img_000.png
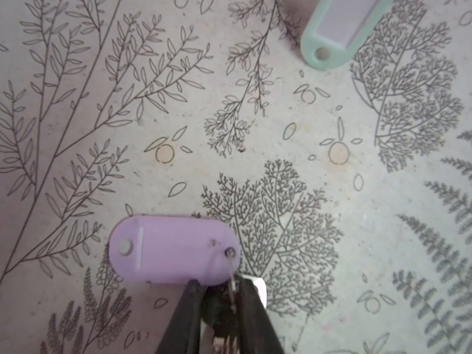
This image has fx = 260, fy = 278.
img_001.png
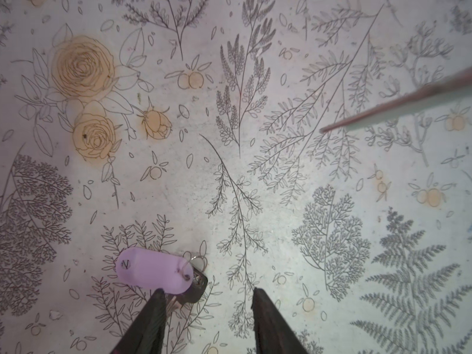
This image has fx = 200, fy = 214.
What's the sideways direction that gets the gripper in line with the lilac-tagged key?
Left.
